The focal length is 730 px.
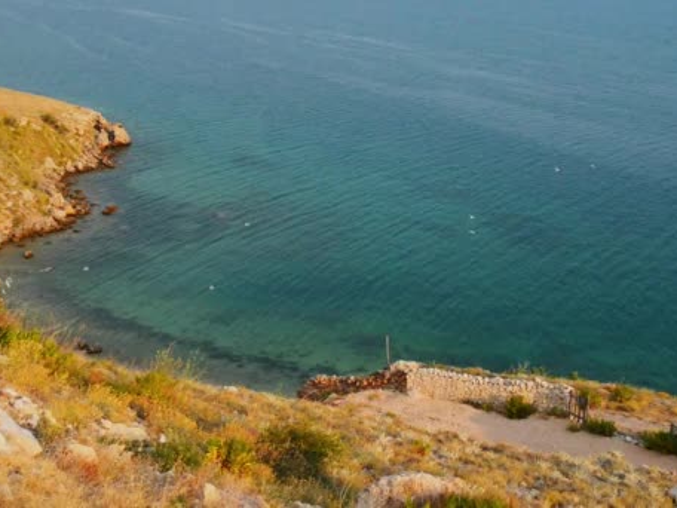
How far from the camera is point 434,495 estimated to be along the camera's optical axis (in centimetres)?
1383

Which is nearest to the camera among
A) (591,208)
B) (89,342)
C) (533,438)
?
(533,438)

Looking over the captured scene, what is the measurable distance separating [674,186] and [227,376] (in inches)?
1966

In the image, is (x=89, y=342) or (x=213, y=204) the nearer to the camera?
(x=89, y=342)

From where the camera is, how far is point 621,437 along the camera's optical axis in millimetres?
29387

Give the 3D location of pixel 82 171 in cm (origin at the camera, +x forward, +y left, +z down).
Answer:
(6898, 2437, -784)

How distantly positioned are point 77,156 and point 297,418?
2168 inches

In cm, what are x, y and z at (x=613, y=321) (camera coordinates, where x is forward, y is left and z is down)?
(4788, -1777, 436)

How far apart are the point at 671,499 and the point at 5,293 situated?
39.9m

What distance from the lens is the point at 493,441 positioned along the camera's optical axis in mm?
27785

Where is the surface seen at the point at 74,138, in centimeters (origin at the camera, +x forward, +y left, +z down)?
(7273, 2644, -1155)

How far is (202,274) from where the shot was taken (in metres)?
51.7

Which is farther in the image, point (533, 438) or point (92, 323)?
point (92, 323)

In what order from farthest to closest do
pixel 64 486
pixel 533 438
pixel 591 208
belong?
pixel 591 208 > pixel 533 438 > pixel 64 486

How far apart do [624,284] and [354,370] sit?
22.5 meters

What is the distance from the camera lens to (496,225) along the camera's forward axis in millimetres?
62091

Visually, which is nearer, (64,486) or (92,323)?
(64,486)

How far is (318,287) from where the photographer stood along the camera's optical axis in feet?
167

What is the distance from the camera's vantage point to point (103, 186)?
66188 mm

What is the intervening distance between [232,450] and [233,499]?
7.19 ft

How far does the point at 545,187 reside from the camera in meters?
70.4

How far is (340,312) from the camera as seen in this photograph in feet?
157

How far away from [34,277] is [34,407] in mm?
37616
